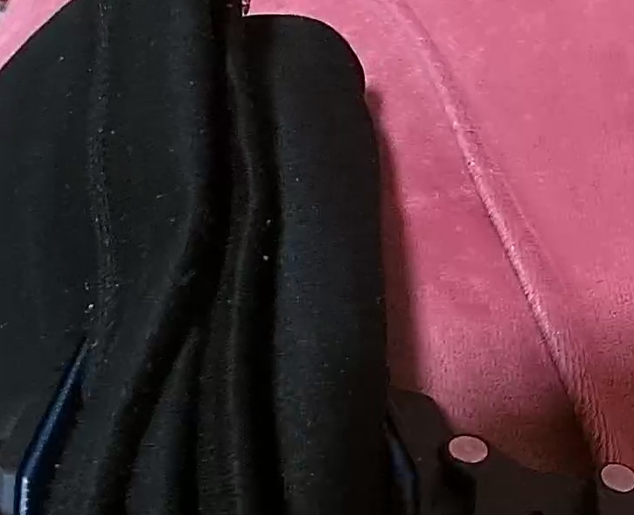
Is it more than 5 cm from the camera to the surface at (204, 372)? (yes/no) yes
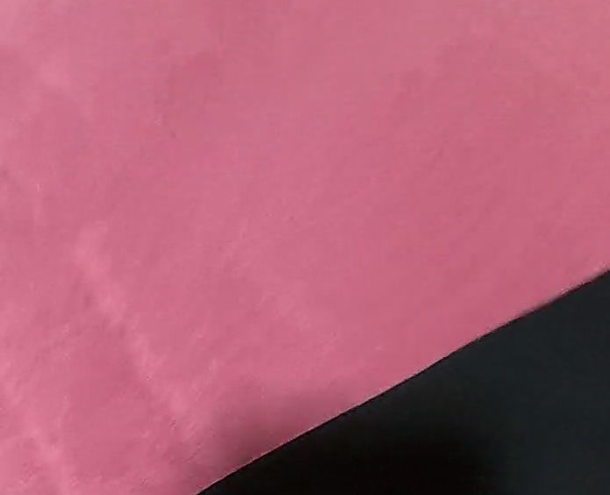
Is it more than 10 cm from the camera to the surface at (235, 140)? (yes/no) yes
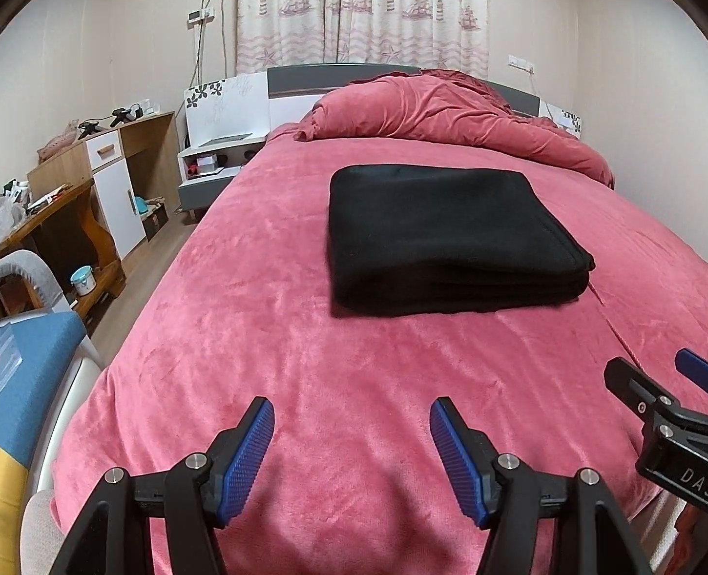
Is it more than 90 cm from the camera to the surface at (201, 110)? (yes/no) yes
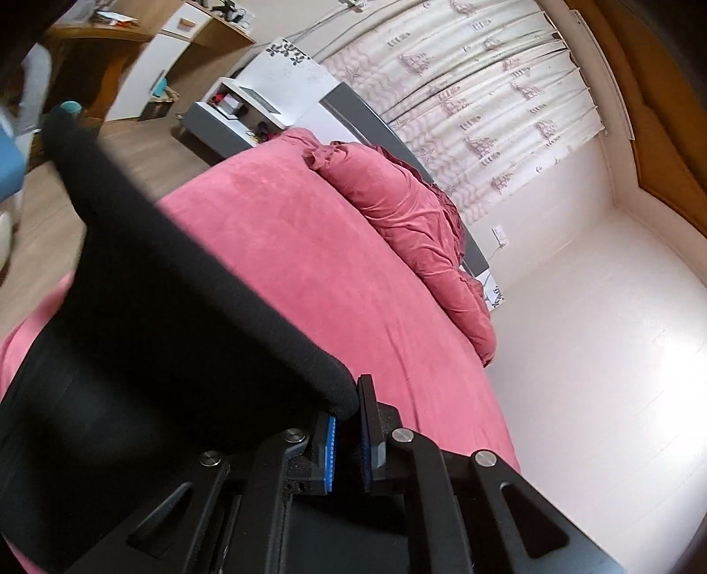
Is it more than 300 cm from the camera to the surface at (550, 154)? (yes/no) no
